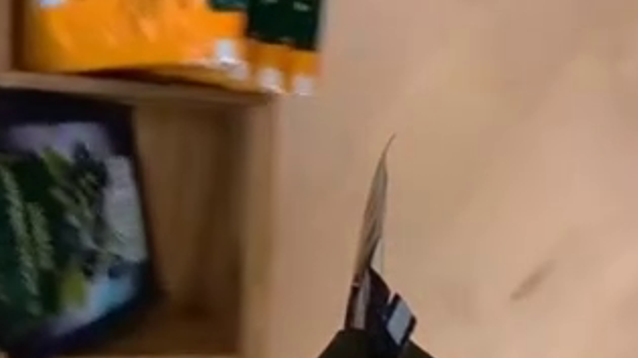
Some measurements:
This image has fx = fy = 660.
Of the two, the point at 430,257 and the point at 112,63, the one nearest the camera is the point at 112,63.
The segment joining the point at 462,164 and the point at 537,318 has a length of 7.5 cm.
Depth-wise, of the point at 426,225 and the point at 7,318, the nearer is the point at 7,318.
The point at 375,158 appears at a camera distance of 24.9 cm.
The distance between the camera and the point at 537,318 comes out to 27.5 cm.
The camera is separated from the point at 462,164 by 26.0 cm.
